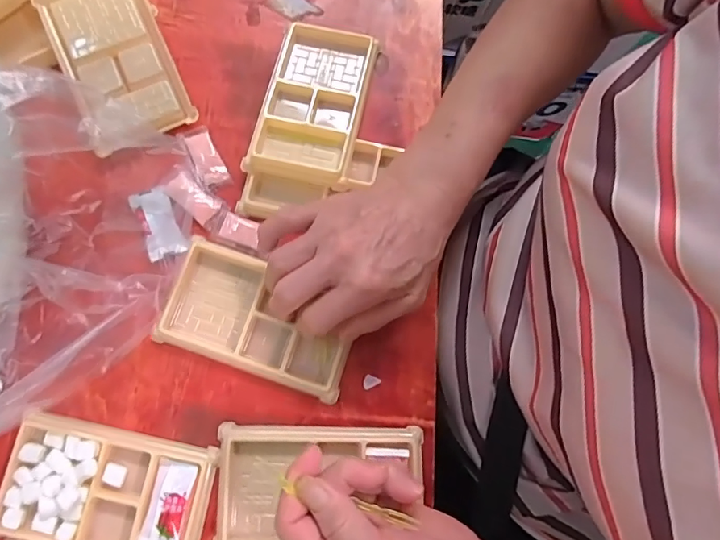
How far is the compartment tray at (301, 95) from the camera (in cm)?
37.3
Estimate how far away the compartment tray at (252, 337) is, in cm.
34.4
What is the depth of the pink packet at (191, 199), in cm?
36.2
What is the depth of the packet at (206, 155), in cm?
37.0
